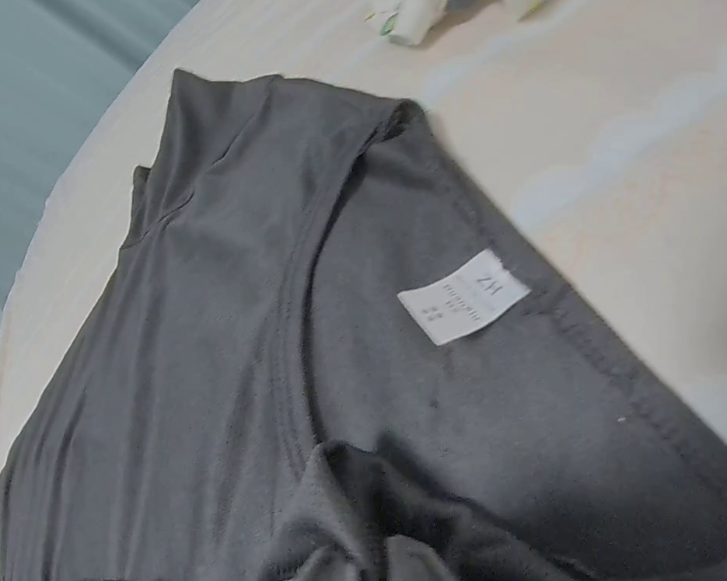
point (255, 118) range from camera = 24 centimeters.
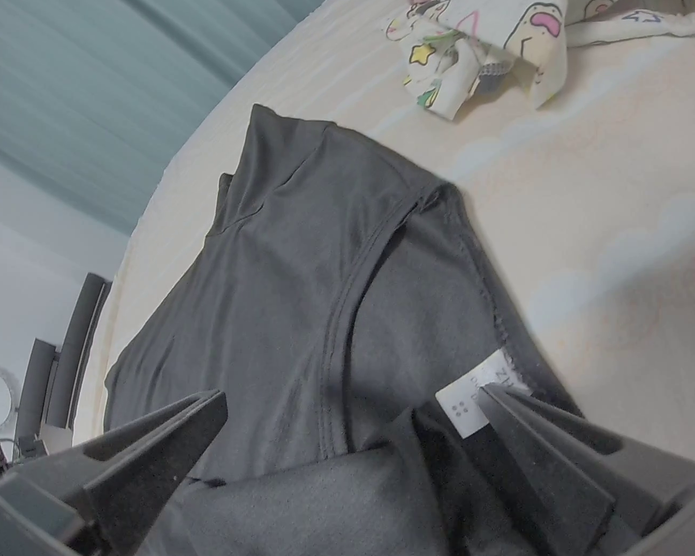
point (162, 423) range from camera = 6 centimeters.
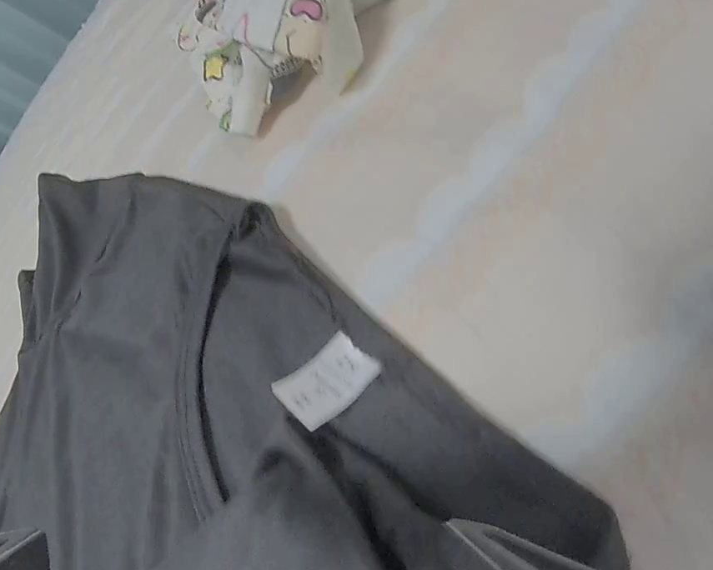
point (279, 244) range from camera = 17 centimeters.
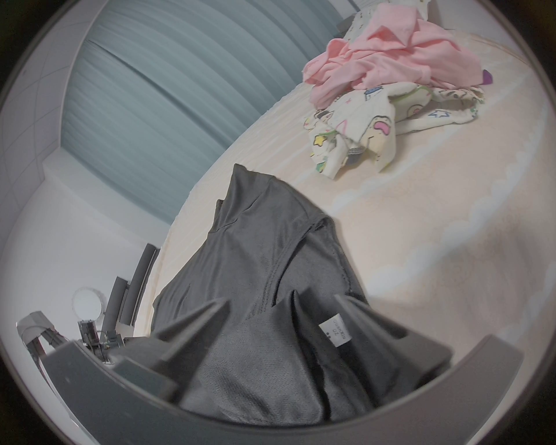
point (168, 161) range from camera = 142 centimeters.
